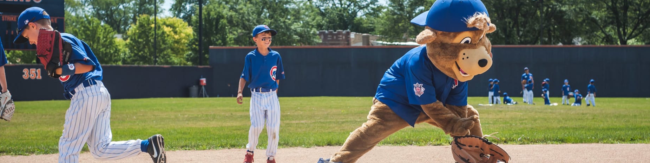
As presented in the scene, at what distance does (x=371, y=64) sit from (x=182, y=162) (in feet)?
86.8

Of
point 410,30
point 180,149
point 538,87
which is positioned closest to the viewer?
point 180,149

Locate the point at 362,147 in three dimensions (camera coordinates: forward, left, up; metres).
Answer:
(5.21, -0.31, -0.54)

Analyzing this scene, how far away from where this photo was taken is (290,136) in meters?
11.2

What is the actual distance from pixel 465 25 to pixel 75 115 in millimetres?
3099

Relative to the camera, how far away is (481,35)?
4.93 metres

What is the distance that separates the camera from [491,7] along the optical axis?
47.7m

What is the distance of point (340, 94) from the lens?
113 ft

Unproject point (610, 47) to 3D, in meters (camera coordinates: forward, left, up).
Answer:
(32.27, -14.77, 1.74)

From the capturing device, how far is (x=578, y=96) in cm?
2236

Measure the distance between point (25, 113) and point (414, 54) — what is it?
55.3 ft

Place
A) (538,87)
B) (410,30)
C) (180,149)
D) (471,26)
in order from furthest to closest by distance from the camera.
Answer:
1. (410,30)
2. (538,87)
3. (180,149)
4. (471,26)

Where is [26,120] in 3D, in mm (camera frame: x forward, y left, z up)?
(15948, 7396, -977)

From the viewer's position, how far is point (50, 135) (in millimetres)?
11781

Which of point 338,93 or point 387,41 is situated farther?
point 387,41

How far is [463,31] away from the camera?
485 cm

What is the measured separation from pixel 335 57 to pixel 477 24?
29.4 metres

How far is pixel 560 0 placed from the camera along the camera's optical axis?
47651 mm

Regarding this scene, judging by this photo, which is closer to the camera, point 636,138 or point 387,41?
point 636,138

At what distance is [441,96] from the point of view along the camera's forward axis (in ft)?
17.0

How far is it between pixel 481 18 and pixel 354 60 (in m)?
29.3

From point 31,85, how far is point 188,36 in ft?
140

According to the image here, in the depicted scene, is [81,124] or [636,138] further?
[636,138]
